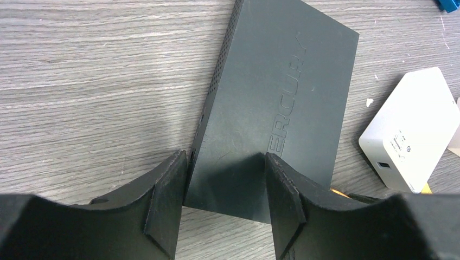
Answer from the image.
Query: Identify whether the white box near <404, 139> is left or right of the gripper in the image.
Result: Right.
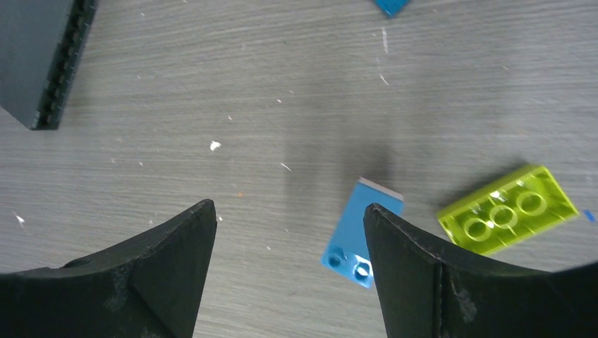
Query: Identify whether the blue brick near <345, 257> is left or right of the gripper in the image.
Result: Right.
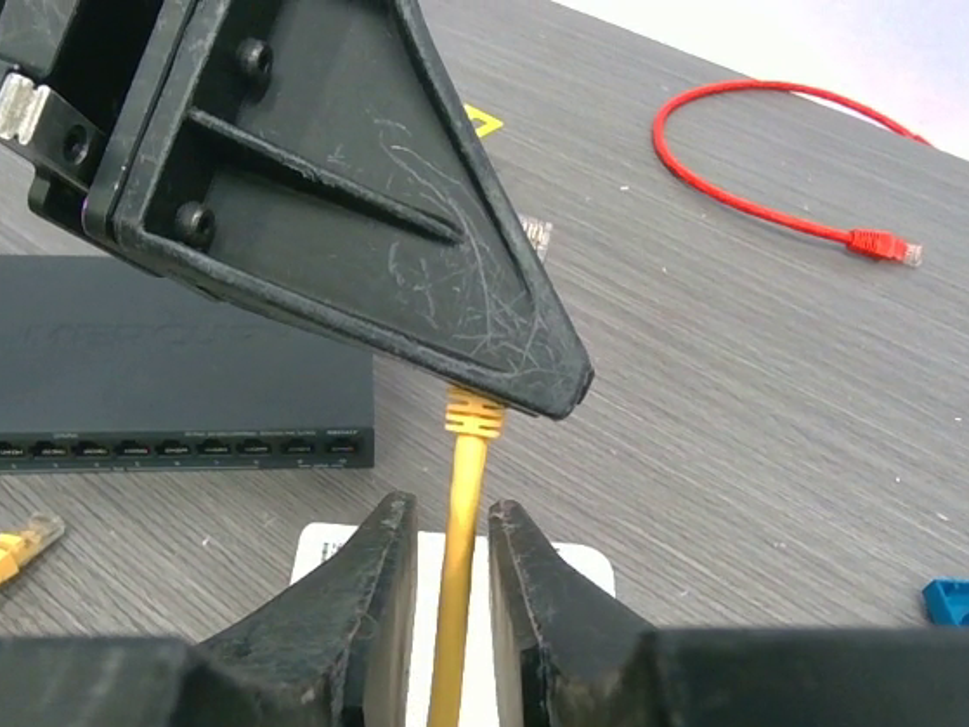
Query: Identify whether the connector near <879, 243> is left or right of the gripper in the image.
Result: Right.
